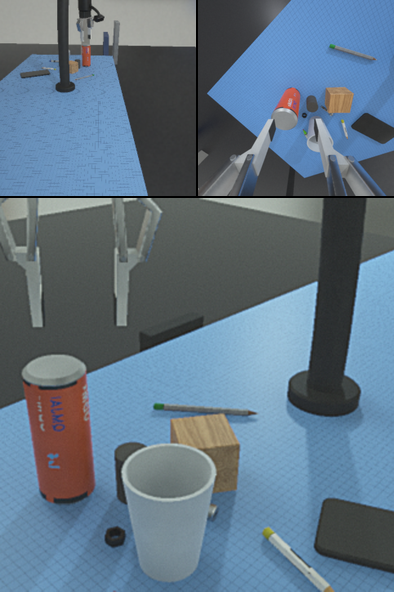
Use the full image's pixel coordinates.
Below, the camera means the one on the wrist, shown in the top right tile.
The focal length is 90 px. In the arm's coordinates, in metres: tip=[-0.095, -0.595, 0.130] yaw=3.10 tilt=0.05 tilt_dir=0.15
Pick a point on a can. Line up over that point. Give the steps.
Can: at (287, 110)
Spot straight below the gripper: (299, 89)
Error right in the picture ≈ -0.016 m
Error up in the picture ≈ 0.003 m
Picture right, in the arm's axes = (cos(yaw), sin(yaw)) = (cos(3.10), sin(3.10)) = (-0.999, 0.042)
Picture up, in the arm's axes = (-sin(yaw), cos(yaw)) = (-0.042, -0.999)
Move = error right × picture right + error up × picture up = -0.016 × (-0.999, 0.042) + 0.003 × (-0.042, -0.999) = (0.016, -0.004) m
Goal = tip + move = (-0.095, -0.595) + (0.016, -0.004) = (-0.079, -0.599) m
Distance to move = √(0.016² + (-0.004)²) = 0.016 m
Lined up before the move (within 0.02 m)? 0.016 < 0.02, so yes
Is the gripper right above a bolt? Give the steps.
Bolt: at (326, 110)
Spot straight below the gripper: (299, 89)
Error right in the picture ≈ 0.086 m
Error up in the picture ≈ -0.071 m
Picture right, in the arm's axes = (cos(yaw), sin(yaw)) = (cos(3.10), sin(3.10)) = (-0.999, 0.042)
Picture up, in the arm's axes = (-sin(yaw), cos(yaw)) = (-0.042, -0.999)
Move = error right × picture right + error up × picture up = 0.086 × (-0.999, 0.042) + (-0.071) × (-0.042, -0.999) = (-0.083, 0.075) m
Goal = tip + move = (-0.095, -0.595) + (-0.083, 0.075) = (-0.178, -0.520) m
Distance to move = √((-0.083)² + 0.075²) = 0.112 m
Lined up (within 0.02 m)? 0.112 ≥ 0.02, so no
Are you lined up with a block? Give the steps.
Block: at (338, 99)
Spot straight below the gripper: (299, 89)
Error right in the picture ≈ 0.102 m
Error up in the picture ≈ -0.012 m
Picture right, in the arm's axes = (cos(yaw), sin(yaw)) = (cos(3.10), sin(3.10)) = (-0.999, 0.042)
Picture up, in the arm's axes = (-sin(yaw), cos(yaw)) = (-0.042, -0.999)
Move = error right × picture right + error up × picture up = 0.102 × (-0.999, 0.042) + (-0.012) × (-0.042, -0.999) = (-0.101, 0.016) m
Goal = tip + move = (-0.095, -0.595) + (-0.101, 0.016) = (-0.196, -0.579) m
Distance to move = √((-0.101)² + 0.016²) = 0.102 m
Lined up (within 0.02 m)? 0.102 ≥ 0.02, so no
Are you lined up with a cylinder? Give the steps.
Cylinder: at (312, 104)
Spot straight below the gripper: (299, 89)
Error right in the picture ≈ 0.035 m
Error up in the picture ≈ -0.027 m
Picture right, in the arm's axes = (cos(yaw), sin(yaw)) = (cos(3.10), sin(3.10)) = (-0.999, 0.042)
Picture up, in the arm's axes = (-sin(yaw), cos(yaw)) = (-0.042, -0.999)
Move = error right × picture right + error up × picture up = 0.035 × (-0.999, 0.042) + (-0.027) × (-0.042, -0.999) = (-0.034, 0.028) m
Goal = tip + move = (-0.095, -0.595) + (-0.034, 0.028) = (-0.129, -0.567) m
Distance to move = √((-0.034)² + 0.028²) = 0.044 m
Lined up (within 0.02 m)? 0.044 ≥ 0.02, so no
